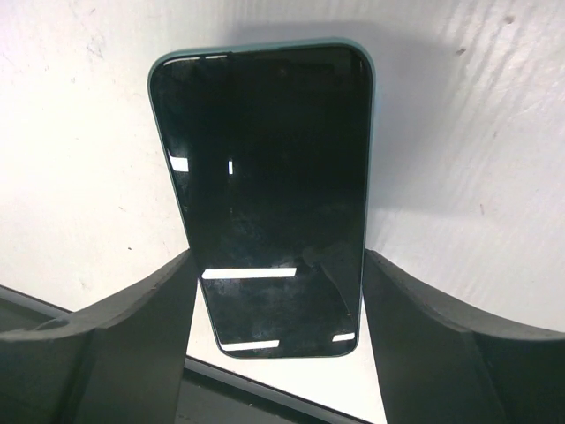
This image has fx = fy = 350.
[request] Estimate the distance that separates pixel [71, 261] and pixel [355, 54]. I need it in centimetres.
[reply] 26.1
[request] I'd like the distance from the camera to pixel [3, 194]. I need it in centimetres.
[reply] 24.7
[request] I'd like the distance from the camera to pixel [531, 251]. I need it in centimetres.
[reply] 16.1
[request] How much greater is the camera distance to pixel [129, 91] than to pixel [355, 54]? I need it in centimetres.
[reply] 7.2
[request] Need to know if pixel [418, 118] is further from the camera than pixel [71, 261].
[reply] no
